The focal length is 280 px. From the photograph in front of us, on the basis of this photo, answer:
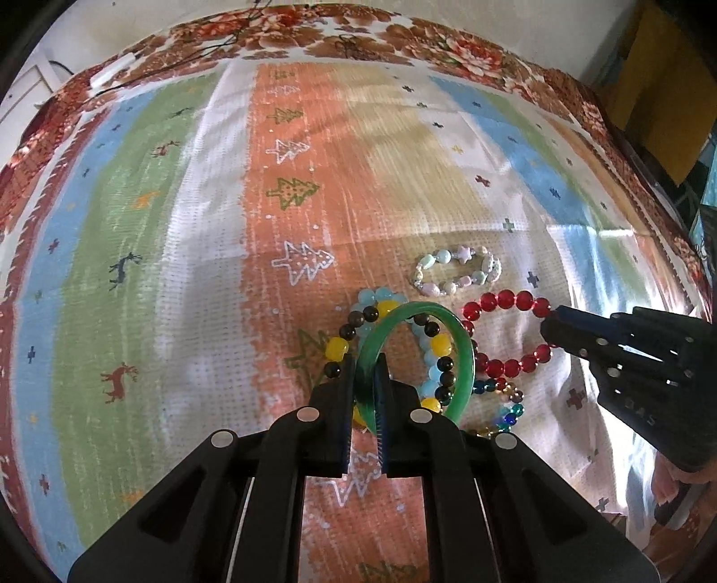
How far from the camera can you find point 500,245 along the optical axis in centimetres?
22.1

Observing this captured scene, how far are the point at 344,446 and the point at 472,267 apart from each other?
0.573ft

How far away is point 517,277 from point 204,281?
24.3 centimetres

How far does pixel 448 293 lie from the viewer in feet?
0.622

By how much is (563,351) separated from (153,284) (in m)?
0.325

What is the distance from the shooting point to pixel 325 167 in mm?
228

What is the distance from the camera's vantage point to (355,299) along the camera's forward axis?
0.587 feet

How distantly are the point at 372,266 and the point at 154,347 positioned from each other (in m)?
0.159

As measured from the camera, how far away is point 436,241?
0.210 m

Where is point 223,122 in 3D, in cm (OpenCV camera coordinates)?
(-16.1, -20.0, 24.0)

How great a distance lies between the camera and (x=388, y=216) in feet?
0.701

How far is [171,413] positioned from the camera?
4.77 inches

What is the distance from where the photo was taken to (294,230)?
0.637 ft

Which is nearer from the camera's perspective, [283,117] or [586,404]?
[586,404]

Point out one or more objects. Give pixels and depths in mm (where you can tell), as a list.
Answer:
- green bangle (464, 354)
- striped blanket (179, 251): 167 mm

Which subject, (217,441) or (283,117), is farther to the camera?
(283,117)

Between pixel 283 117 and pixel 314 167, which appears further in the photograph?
pixel 283 117

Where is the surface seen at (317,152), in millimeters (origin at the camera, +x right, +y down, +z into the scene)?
(-44, -138, 237)
